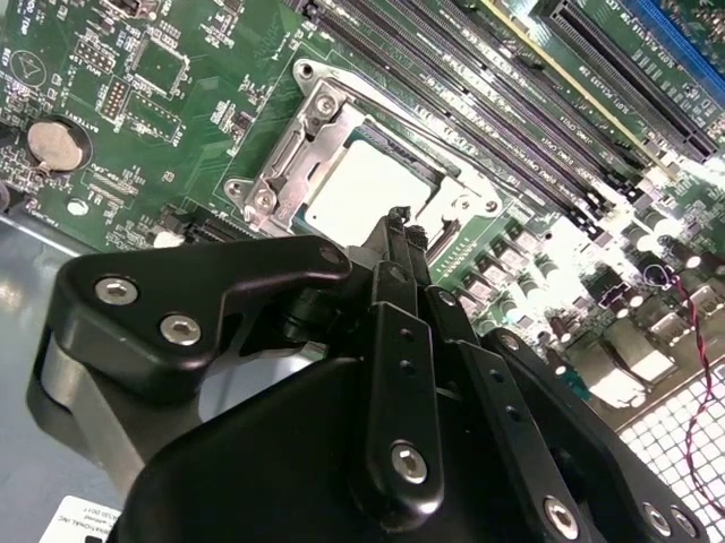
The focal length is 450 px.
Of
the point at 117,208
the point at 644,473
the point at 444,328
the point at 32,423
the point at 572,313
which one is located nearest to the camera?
the point at 644,473

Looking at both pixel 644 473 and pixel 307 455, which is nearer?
pixel 307 455

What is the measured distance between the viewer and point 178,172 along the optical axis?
0.18 meters

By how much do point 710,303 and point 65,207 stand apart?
0.29 m

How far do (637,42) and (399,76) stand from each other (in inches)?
3.46

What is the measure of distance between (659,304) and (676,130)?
8.5cm

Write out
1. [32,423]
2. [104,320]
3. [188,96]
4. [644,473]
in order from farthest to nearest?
[188,96]
[32,423]
[644,473]
[104,320]

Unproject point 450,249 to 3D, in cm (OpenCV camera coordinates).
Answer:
(4.1, -0.9, 20.5)

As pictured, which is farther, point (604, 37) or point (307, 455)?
point (604, 37)

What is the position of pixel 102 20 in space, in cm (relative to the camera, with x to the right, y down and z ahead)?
(-9.2, -8.8, 15.7)

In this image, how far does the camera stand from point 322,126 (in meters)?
0.17

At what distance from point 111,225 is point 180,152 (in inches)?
1.95

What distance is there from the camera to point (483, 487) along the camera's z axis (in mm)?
74

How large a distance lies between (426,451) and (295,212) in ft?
0.45

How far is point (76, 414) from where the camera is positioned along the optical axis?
0.237 ft

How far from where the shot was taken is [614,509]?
0.261 feet

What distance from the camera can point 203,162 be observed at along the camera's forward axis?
18.3cm

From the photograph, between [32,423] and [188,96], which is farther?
[188,96]

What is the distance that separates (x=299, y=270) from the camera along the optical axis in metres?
0.10

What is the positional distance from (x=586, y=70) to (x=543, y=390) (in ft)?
0.42

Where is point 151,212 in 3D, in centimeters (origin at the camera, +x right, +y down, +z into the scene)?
(-9.1, -2.5, 19.4)

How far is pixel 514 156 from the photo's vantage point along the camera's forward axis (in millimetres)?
182

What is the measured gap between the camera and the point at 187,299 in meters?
0.08
